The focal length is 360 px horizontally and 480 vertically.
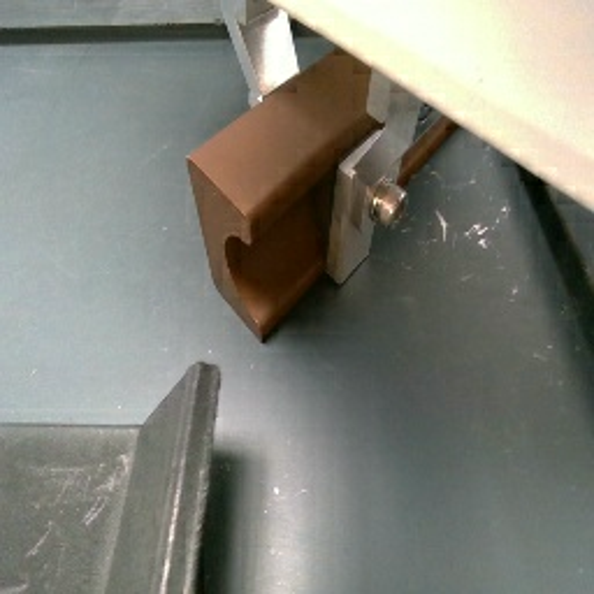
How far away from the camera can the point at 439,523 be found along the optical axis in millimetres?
101

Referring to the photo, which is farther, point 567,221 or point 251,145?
point 567,221

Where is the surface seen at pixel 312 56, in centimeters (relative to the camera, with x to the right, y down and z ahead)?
(1.4, -11.2, 22.3)

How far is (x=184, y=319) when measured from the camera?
13.8cm

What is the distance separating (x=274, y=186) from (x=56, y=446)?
3.49 inches

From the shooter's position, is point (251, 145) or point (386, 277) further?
point (386, 277)

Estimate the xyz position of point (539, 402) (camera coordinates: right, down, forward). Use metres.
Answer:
(0.080, 0.025, 0.116)

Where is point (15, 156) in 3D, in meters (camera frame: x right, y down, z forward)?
(-0.146, -0.057, 0.191)

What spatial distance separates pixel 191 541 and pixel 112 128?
0.185m

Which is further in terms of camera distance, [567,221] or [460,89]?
[567,221]

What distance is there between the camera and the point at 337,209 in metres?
0.124

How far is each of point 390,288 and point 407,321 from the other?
1.2cm

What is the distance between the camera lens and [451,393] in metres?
0.119

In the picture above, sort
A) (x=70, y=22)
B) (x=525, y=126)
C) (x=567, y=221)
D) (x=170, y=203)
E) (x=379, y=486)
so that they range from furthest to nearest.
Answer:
(x=70, y=22), (x=170, y=203), (x=567, y=221), (x=379, y=486), (x=525, y=126)

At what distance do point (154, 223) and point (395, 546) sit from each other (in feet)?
0.439

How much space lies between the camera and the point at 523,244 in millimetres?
146

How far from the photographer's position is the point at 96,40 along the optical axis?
0.247 m

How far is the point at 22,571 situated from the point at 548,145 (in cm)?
14.0

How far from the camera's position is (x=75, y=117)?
0.206m

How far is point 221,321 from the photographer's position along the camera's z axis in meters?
0.136

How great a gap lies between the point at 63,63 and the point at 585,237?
11.54 inches

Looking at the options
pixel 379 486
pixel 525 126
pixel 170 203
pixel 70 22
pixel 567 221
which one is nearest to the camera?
pixel 525 126

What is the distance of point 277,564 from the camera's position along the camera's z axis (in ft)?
0.323
